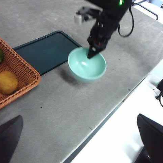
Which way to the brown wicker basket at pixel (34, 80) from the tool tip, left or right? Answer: Left!
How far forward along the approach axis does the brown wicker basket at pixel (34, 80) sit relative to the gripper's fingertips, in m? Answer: Approx. 0.316 meters.
